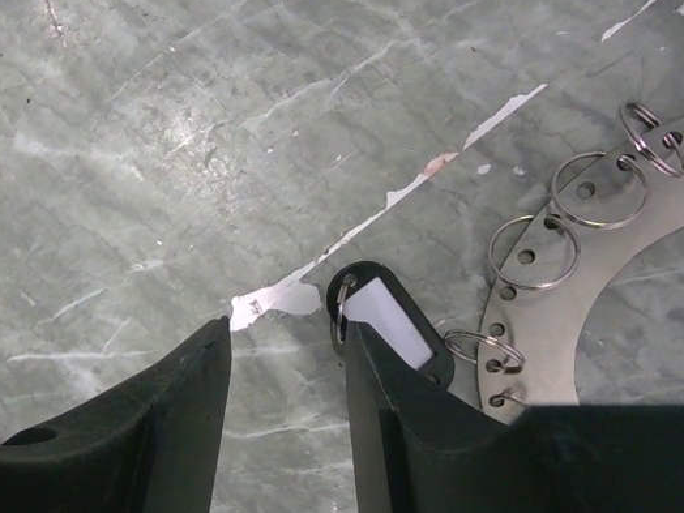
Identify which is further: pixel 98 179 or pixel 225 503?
pixel 225 503

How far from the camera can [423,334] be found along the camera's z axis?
168mm

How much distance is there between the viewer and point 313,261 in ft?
0.551

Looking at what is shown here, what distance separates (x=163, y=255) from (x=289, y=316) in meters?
0.043

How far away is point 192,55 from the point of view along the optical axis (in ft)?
0.511

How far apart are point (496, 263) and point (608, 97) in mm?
51

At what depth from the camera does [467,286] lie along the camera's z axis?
0.539ft

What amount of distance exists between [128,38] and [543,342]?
14.7 cm

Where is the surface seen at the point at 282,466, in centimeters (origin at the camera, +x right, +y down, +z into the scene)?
(-2.0, 7.1, 18.9)

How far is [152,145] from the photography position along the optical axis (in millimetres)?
164

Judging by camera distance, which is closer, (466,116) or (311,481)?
(466,116)

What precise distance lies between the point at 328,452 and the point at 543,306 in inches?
3.24

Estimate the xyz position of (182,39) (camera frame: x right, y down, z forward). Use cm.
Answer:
(-4.4, -6.0, 15.5)

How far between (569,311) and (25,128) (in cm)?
17.0

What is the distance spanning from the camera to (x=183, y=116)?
6.32 inches

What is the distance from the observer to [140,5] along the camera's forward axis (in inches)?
6.05

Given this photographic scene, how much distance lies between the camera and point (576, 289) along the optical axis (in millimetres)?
161

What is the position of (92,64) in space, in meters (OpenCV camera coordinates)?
(-0.072, -0.055, 0.160)

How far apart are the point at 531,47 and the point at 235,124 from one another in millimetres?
81

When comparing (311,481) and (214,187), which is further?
(311,481)

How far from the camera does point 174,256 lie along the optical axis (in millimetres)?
173
